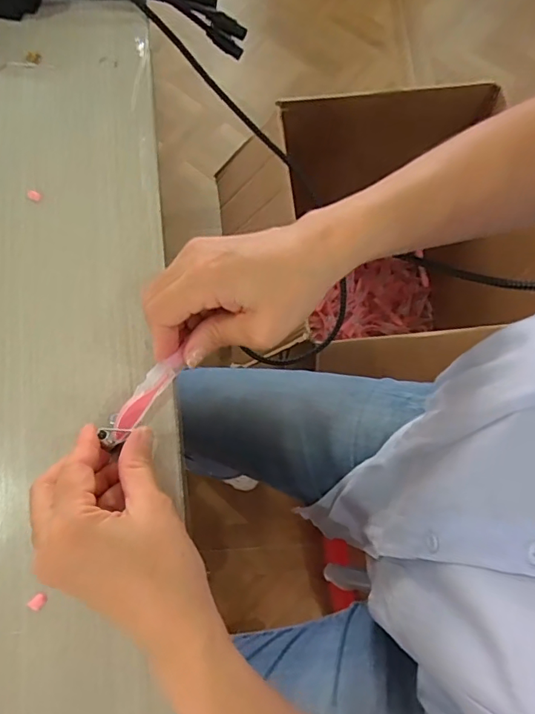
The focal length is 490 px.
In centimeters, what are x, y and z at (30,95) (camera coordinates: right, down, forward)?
(-18.0, -19.3, 36.6)

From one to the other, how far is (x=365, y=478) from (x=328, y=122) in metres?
0.713

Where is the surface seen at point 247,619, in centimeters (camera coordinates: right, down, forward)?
(-4.2, 51.9, 90.8)

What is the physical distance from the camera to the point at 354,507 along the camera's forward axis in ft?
1.519

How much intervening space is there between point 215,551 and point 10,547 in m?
0.744

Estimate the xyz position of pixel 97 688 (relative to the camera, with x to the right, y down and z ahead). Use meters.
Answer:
(-0.094, 0.184, 0.241)

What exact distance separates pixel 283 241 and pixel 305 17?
1.379 meters

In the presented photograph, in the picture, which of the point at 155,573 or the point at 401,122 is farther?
the point at 401,122

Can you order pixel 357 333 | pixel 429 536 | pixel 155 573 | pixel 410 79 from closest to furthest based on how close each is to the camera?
pixel 155 573, pixel 429 536, pixel 357 333, pixel 410 79

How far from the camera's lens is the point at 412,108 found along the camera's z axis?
90.4cm

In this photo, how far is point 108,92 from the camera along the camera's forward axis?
36.8 centimetres

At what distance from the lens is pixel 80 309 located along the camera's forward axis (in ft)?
1.031

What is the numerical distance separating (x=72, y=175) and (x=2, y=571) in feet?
0.880

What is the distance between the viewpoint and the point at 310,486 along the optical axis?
1.687 ft

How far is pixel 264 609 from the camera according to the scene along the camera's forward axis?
92.0 cm

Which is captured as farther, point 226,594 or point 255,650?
point 226,594

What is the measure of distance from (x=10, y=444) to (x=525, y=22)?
161.8 cm

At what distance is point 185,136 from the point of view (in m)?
1.269

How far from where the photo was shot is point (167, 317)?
0.870ft

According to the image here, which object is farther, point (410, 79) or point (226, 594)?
point (410, 79)

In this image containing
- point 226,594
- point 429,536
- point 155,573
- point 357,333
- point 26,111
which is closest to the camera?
point 155,573

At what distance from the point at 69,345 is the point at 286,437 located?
271mm

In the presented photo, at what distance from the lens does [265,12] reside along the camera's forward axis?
1.379 meters
